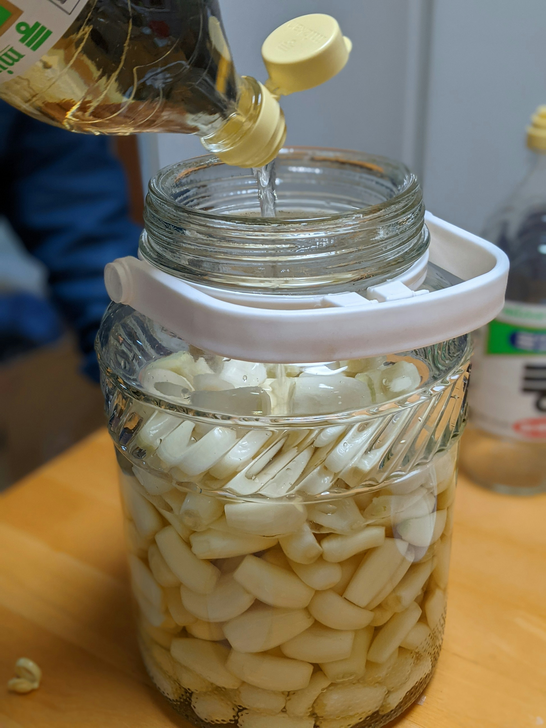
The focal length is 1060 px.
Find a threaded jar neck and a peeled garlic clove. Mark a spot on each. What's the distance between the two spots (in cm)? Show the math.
Threaded jar neck: at (306, 228), depth ~ 38.9 cm
Peeled garlic clove: at (265, 627), depth ~ 41.6 cm
Offset across the image ~ 15.4 cm
Depth offset = 41.6 - 38.9 = 2.7 cm
Total distance = sqrt(offset across the image**2 + depth offset**2) = sqrt(15.4**2 + 2.7**2) = 15.6 cm
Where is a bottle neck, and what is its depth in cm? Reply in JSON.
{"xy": [250, 128], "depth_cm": 39.0}
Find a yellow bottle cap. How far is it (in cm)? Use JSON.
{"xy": [304, 53], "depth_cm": 39.6}
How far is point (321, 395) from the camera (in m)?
0.40
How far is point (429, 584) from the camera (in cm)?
45.1
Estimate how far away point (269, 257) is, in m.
0.39
